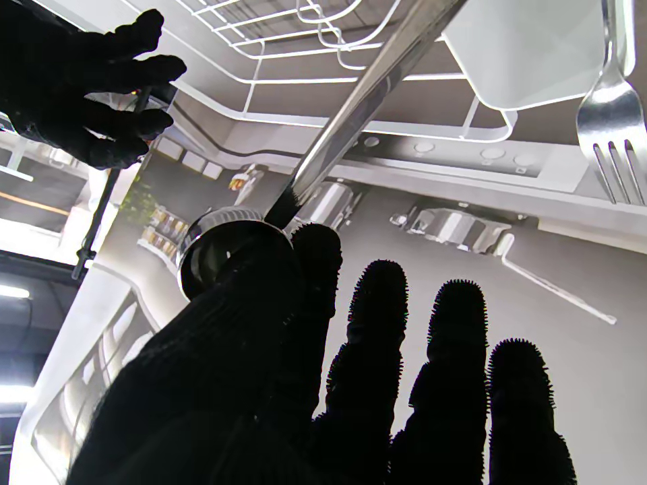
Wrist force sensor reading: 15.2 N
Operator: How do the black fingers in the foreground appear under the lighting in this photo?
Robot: They appear almost as silhouettes, with very little surface detail visible.
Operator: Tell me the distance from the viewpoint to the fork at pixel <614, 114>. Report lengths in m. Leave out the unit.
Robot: 0.141
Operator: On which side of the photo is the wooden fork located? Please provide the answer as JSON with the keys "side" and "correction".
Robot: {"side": "right", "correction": "The fork is shiny metal, not wooden."}
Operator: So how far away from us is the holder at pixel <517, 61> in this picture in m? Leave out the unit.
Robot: 0.160
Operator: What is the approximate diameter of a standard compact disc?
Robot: A standard compact disc is approximately 12 centimetres in diameter.
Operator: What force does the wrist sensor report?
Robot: 15.2 N
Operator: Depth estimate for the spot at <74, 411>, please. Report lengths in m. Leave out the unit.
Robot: 0.775
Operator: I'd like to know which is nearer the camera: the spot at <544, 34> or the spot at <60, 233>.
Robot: spot at <544, 34>
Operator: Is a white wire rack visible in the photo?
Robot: Yes, it is.
